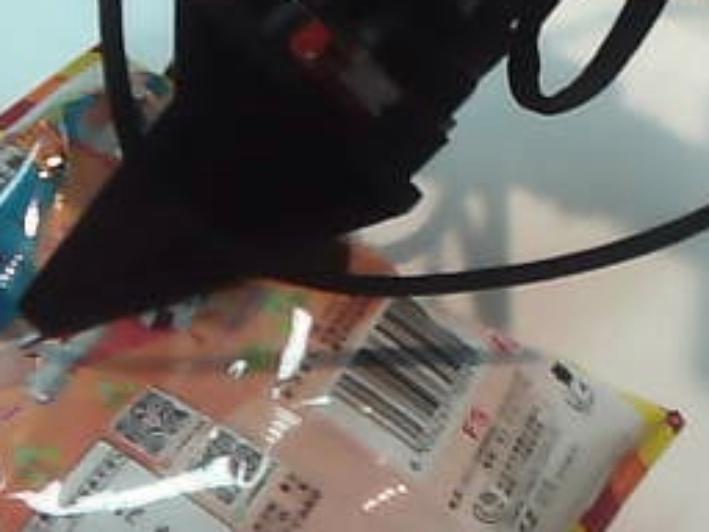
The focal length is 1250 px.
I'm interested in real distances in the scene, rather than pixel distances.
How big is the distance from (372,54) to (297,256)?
0.05 meters

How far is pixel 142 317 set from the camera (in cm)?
25.9

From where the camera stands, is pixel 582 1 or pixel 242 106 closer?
pixel 242 106

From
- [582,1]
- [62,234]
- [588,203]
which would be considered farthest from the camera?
[582,1]

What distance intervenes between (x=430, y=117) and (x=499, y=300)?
124 millimetres

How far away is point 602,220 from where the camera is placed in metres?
0.37

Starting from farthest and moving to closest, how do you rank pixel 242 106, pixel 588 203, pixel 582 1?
pixel 582 1, pixel 588 203, pixel 242 106

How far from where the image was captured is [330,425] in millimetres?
253

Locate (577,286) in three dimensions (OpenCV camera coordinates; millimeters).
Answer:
(63, 6, 357)

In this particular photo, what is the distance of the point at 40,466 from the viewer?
24.2 centimetres

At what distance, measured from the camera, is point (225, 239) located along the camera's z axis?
9.81 inches

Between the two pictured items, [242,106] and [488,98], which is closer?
[242,106]

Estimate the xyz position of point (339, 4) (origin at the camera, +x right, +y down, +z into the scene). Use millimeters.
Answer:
(-3, -48, 227)

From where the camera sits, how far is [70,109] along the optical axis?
28.6 centimetres

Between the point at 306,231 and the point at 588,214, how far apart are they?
0.15 m

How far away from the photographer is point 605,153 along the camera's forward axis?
1.249 ft

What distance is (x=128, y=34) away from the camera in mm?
354

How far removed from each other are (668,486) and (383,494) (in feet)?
0.39

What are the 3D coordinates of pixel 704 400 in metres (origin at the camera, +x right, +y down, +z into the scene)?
(0.097, 0.037, 0.352)

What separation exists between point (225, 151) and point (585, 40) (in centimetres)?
19.4

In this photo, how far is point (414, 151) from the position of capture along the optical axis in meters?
0.23

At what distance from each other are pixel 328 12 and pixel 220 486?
0.299 ft
